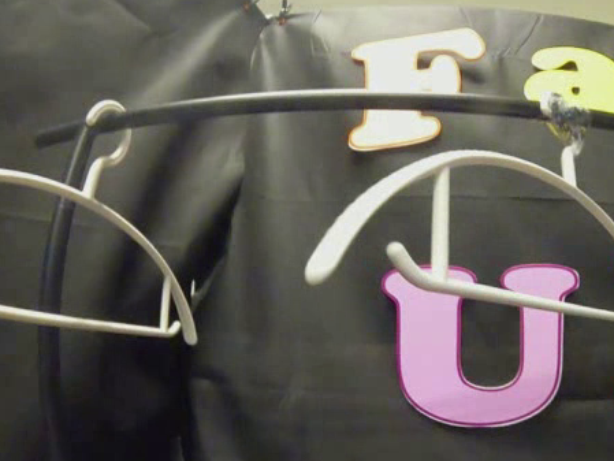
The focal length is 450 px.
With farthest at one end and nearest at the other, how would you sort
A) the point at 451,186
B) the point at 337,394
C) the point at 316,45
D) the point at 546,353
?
the point at 316,45 → the point at 451,186 → the point at 337,394 → the point at 546,353

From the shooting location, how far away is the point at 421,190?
685mm

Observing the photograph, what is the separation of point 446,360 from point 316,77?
25.54 inches

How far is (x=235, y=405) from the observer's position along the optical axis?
623 millimetres

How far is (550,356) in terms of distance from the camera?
0.532 meters

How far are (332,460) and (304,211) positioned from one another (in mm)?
449

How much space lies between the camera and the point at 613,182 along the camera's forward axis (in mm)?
597

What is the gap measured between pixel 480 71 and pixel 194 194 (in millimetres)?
564

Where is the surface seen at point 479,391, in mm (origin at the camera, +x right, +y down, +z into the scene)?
(242, 265, 553)

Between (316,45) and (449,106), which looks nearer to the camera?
(449,106)

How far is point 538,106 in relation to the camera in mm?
264

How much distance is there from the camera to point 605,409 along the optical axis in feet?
1.559

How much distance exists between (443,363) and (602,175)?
1.468ft

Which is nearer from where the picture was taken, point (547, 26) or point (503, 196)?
point (503, 196)

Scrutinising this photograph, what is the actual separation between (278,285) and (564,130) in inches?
20.19

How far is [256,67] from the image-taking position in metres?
0.890

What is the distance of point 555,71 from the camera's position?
69.8cm

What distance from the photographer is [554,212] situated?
0.612m

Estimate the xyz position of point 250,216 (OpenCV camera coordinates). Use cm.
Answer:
(-9.6, -2.8, 74.0)

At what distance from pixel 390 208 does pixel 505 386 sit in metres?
0.361

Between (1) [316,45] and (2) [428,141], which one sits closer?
(2) [428,141]

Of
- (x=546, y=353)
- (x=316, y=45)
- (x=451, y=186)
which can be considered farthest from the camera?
(x=316, y=45)

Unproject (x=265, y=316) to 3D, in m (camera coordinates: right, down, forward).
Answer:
(-0.068, 0.149, 0.678)
